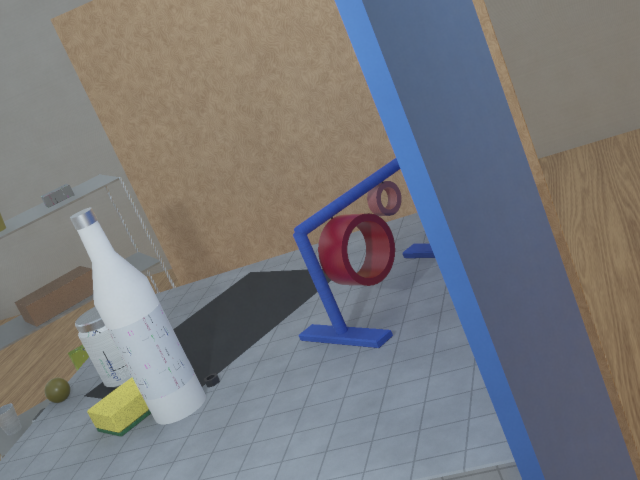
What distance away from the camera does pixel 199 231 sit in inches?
76.81

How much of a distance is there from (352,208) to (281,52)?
0.342m

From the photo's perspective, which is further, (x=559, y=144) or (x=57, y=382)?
(x=559, y=144)

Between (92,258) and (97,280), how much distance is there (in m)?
0.029

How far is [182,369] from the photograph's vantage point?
1.217 m

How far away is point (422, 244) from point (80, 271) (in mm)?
1848

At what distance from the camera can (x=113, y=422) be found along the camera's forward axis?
1237 millimetres

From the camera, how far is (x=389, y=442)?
0.965 metres

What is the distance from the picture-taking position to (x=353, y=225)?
1199 mm

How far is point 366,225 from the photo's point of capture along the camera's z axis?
1248 millimetres

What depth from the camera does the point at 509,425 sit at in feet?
2.715

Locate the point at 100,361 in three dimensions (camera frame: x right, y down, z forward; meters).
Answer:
(-0.335, 0.185, 1.397)

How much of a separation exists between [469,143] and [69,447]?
706 mm

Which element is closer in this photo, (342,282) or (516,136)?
(342,282)

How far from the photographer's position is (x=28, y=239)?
546.8 cm

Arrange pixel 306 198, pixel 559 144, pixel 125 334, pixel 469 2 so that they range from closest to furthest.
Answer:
pixel 125 334 < pixel 469 2 < pixel 306 198 < pixel 559 144

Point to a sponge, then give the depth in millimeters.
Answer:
(119,410), 1242 millimeters

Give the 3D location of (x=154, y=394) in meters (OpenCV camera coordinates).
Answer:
(-0.218, 0.204, 1.209)
